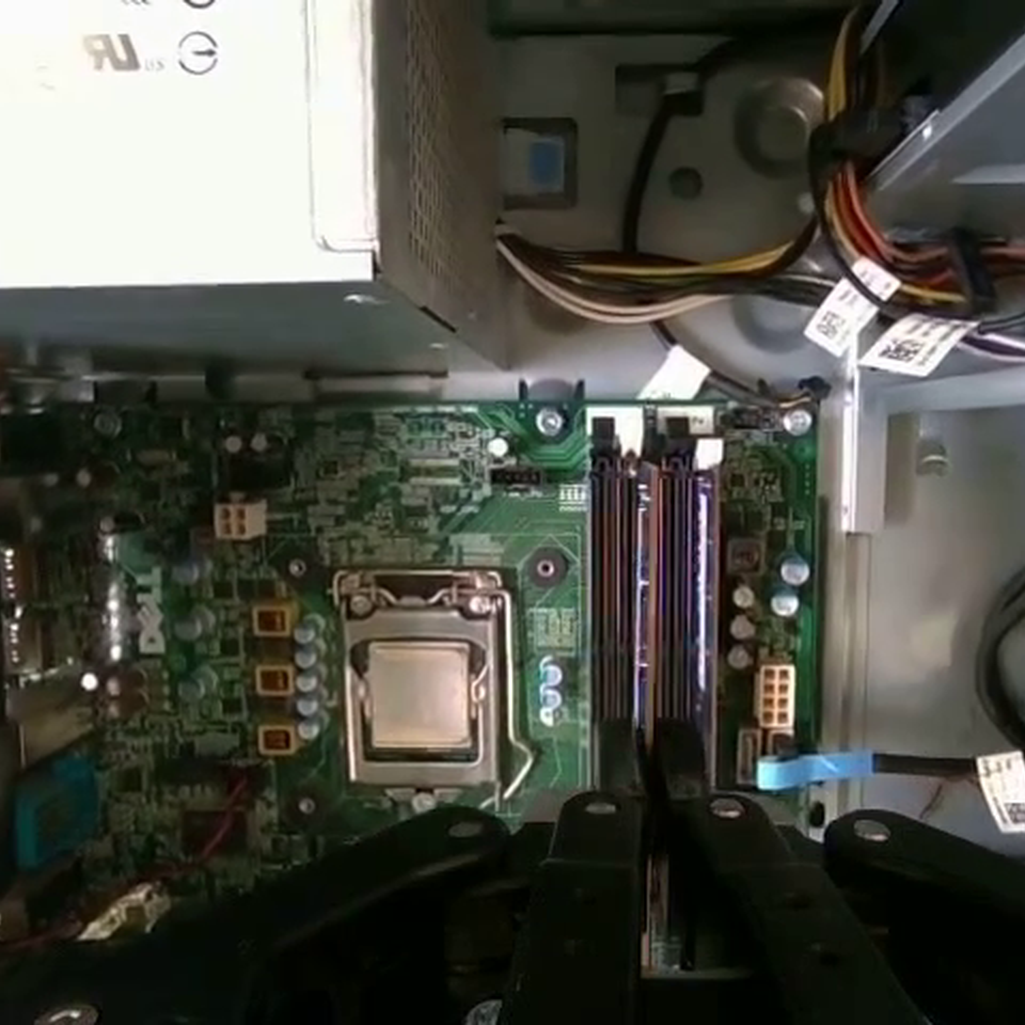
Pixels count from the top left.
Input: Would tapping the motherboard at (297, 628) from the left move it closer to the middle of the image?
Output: Yes.
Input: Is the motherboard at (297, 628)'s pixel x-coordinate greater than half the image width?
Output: No.
